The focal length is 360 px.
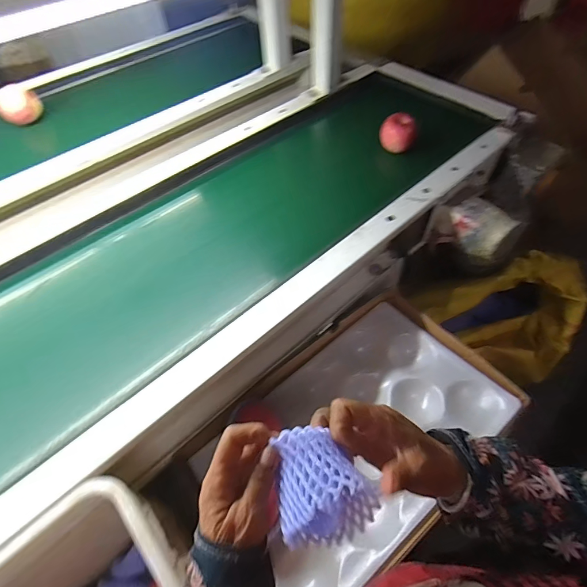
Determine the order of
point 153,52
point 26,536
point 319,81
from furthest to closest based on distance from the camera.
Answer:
point 153,52 → point 319,81 → point 26,536

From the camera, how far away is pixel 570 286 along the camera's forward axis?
36.69 inches

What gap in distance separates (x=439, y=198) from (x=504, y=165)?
26.6 cm

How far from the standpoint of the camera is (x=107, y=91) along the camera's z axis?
107.1 centimetres

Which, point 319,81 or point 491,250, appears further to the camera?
point 319,81

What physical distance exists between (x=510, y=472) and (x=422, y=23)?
5.239 ft

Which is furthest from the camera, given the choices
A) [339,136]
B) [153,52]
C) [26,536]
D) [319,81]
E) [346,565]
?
[153,52]

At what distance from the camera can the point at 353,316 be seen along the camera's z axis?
70.5 cm

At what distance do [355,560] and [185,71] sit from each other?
1382 millimetres

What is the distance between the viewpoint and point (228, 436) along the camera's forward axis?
0.284 m

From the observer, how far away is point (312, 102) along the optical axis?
91.9 centimetres

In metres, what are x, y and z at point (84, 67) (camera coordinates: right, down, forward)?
(-0.577, -0.626, 1.002)

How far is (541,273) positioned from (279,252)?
681mm

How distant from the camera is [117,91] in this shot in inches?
42.95

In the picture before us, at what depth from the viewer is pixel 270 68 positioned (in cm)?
100.7

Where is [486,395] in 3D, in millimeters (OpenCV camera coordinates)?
(322, 169, 605)

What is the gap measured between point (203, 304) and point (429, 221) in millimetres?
549

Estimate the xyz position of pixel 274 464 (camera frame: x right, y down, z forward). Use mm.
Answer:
(-15, 134, 285)

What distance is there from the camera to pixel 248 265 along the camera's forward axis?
90.3 centimetres

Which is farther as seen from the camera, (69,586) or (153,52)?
(153,52)

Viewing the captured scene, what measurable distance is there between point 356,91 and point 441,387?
84.0 cm

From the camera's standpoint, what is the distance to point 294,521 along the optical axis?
252mm

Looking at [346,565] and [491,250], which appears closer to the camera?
[346,565]
